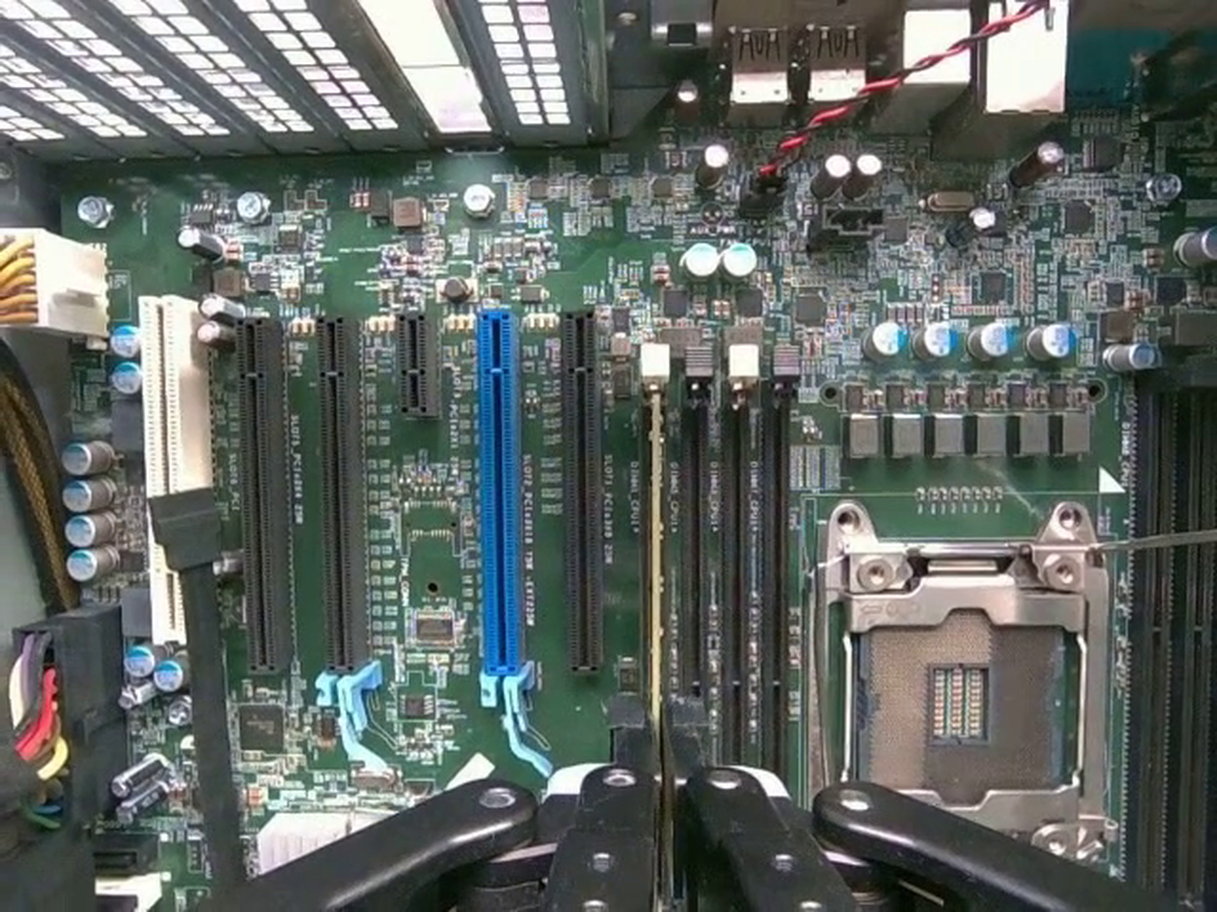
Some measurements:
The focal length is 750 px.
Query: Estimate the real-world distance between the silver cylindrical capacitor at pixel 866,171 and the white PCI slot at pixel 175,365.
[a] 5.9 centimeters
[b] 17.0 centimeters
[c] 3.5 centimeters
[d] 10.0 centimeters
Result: b
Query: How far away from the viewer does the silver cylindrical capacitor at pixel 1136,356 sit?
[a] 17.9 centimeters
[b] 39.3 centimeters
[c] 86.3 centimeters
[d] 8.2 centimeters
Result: a
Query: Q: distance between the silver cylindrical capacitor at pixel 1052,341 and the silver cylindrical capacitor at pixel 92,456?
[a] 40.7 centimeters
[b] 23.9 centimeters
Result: b
